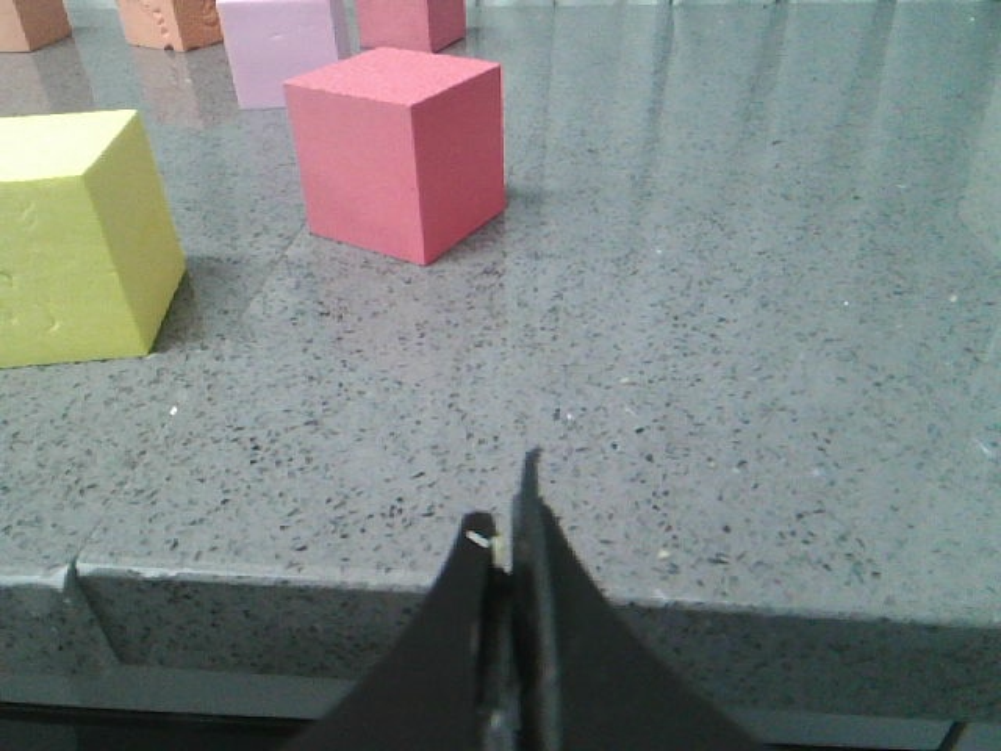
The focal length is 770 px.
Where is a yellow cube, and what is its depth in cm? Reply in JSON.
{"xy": [91, 258], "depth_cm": 23.0}
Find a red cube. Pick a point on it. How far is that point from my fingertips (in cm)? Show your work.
Where the fingertips would meet: pixel (515, 568), depth ≈ 11.7 cm
Red cube: pixel (398, 129), depth ≈ 27.0 cm
Forward = object depth − fingertip depth = 27.0 − 11.7 = 15.3 cm
Right of the fingertips ≈ -3.7 cm
Down from the fingertips ≈ -11.2 cm
Straight-line distance = √(forward² + right² + down²) = √(15.3² + (-3.7)² + (-11.2)²) = 19.3 cm
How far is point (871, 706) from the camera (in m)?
0.179
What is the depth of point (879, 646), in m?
0.168
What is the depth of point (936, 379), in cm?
23.0
